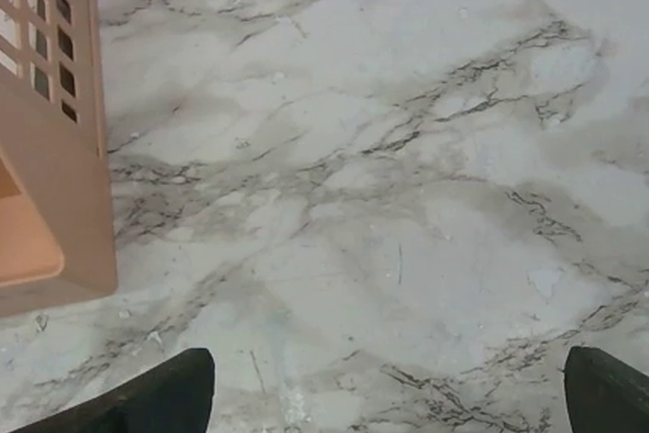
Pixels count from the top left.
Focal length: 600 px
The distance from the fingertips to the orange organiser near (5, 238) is 0.249 metres.
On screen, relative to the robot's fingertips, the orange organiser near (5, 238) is higher.
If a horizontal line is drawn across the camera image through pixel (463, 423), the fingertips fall above it.
